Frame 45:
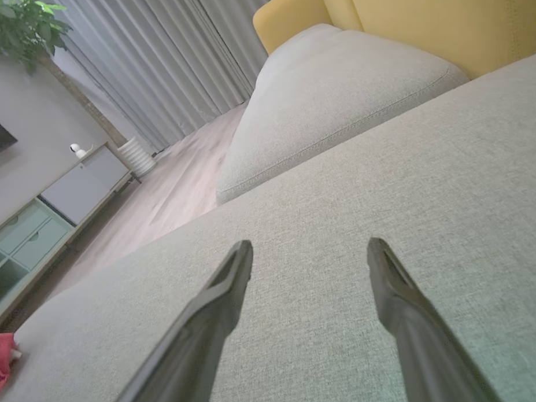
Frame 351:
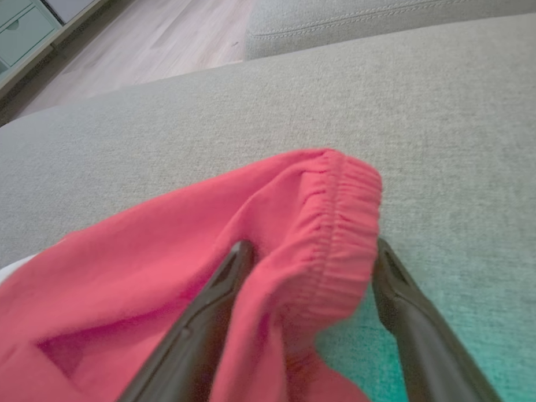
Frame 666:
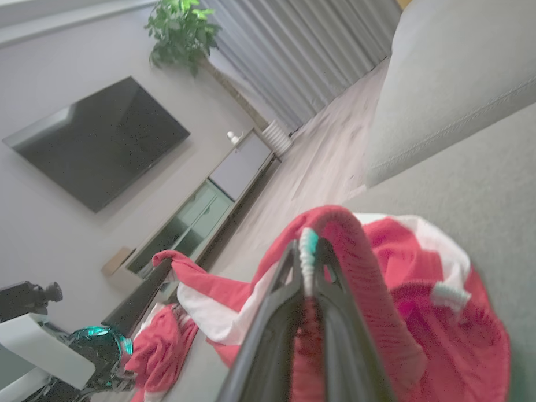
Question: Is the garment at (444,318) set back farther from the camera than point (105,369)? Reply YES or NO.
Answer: NO

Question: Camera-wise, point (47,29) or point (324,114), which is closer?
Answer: point (47,29)

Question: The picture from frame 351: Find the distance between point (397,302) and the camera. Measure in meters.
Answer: 0.07

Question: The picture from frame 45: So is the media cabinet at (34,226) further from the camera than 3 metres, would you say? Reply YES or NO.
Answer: NO

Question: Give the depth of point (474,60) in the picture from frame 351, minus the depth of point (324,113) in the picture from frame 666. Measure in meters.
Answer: -3.28

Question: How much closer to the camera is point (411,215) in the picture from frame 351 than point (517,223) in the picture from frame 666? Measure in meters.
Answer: 0.06

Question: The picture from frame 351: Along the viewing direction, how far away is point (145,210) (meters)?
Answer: 0.13

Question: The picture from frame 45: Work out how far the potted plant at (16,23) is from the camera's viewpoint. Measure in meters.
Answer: 2.68

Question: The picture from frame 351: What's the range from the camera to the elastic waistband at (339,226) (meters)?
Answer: 0.09

